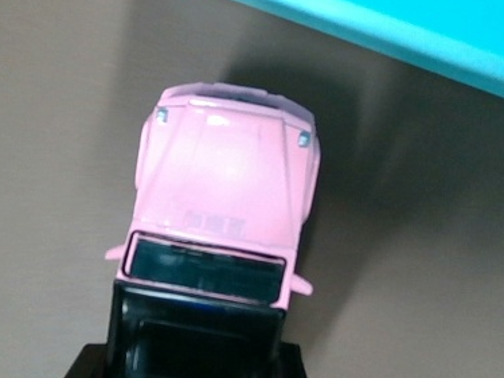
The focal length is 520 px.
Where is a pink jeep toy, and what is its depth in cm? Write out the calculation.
Position in the image: (229, 156)
Edges: (205, 292), (242, 88)
Apparent span = √((242 - 205)² + (292 - 88)²) = 207 px
Actual span ≈ 5.6 cm
Distance from the camera = focal length × actual span / apparent span = 520 × 5.6 / 207 = 14.1 cm
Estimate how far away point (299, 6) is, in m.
0.098
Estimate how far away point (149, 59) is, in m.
0.200
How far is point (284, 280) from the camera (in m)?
0.131
